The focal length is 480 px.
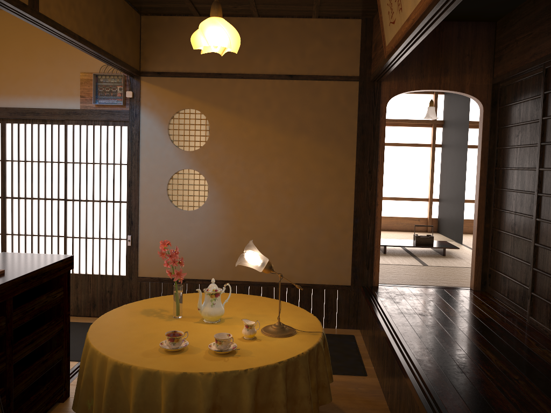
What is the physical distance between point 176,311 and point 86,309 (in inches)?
99.9

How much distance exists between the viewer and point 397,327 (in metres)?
3.52

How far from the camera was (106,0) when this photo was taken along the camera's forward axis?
12.6 feet

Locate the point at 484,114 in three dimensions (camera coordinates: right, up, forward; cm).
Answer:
(200, 75, 457)

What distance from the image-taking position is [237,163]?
4710 millimetres

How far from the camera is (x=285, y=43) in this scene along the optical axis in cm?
462

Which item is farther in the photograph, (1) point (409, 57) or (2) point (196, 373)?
(1) point (409, 57)

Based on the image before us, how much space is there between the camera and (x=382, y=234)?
8.35 m

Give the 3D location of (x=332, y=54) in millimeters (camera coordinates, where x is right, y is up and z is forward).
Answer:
(553, 1340, 4605)

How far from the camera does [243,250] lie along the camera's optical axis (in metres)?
4.76

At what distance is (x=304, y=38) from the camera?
4.61m

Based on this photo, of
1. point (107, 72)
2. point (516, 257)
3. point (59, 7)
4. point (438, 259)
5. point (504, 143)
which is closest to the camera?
point (59, 7)

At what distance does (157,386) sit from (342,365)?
2121 mm

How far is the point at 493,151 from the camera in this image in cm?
458

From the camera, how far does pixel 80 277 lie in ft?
16.0

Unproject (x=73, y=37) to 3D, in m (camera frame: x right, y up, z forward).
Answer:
(-1.40, 1.08, 3.30)

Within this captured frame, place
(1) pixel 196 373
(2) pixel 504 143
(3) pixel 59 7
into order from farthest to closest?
(2) pixel 504 143, (3) pixel 59 7, (1) pixel 196 373

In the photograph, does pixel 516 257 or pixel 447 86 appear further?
pixel 447 86

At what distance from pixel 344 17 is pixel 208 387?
368cm

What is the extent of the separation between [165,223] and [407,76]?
2.77m

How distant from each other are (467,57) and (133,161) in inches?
134

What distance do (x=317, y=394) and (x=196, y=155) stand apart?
2.86 m

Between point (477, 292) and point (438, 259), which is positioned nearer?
point (477, 292)
